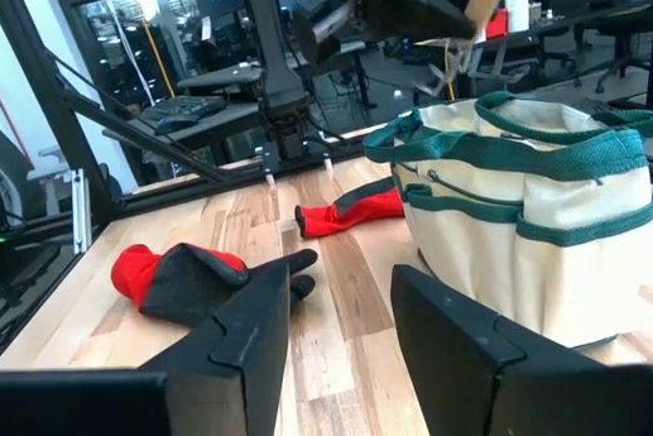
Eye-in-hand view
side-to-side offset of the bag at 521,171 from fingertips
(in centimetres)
Right by 10.3 centimetres.
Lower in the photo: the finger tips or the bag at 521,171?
The finger tips.
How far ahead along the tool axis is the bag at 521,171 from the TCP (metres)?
0.113 metres.
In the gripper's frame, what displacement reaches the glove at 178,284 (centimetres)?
Left by 14.3 centimetres; down by 16.7 centimetres; forward by 27.4 centimetres.
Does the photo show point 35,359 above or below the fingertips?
Below.
